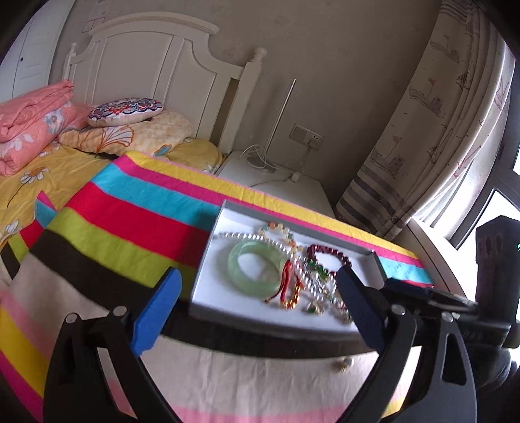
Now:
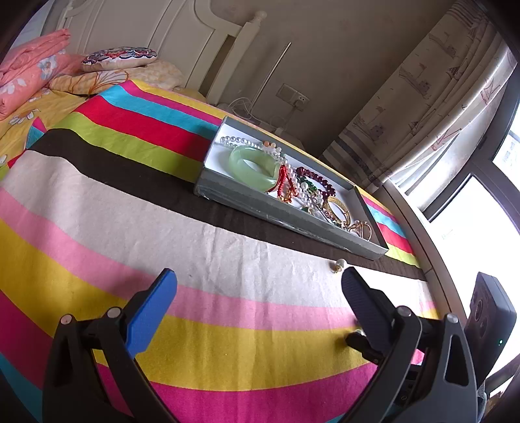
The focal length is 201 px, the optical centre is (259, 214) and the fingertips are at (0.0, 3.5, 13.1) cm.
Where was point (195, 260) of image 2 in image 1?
[193, 385]
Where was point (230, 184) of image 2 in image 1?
[225, 315]
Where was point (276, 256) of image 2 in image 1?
[274, 372]
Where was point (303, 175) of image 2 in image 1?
[314, 255]
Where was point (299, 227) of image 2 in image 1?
[303, 335]
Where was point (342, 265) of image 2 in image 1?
[350, 363]
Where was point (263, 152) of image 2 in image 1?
[266, 244]
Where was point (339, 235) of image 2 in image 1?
[347, 335]
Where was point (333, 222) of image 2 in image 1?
[344, 316]
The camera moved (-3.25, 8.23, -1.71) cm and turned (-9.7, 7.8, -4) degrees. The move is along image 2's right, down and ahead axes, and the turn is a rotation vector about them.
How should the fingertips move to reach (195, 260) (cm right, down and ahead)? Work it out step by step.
Match in image 1: (193, 385)
Lens distortion: too large to triangulate
Depth ≈ 14.2 cm
Right of the camera ≈ -4.7 cm
Down from the camera ≈ 3.4 cm
From the fingertips = (right, down, depth) - fingertips = (-4.7, 3.4, 14.2) - (0.0, 3.5, 13.1) = (-4.7, -0.1, 1.1) cm
Between the fingers? maybe
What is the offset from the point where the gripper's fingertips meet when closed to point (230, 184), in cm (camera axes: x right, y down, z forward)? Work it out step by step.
Match in image 1: (225, 315)
Lens distortion: too large to triangulate
Depth ≈ 17.8 cm
Right of the camera = (x - centre x) · depth / focal length = (230 - 259) · 17.8 / 201 = -2.6 cm
Down from the camera = (y - centre y) · depth / focal length = (184 - 214) · 17.8 / 201 = -2.7 cm
From the fingertips = (right, down, depth) - fingertips = (-2.6, -2.7, 17.8) - (0.0, 3.5, 13.1) = (-2.6, -6.2, 4.7) cm
Between the fingers? no
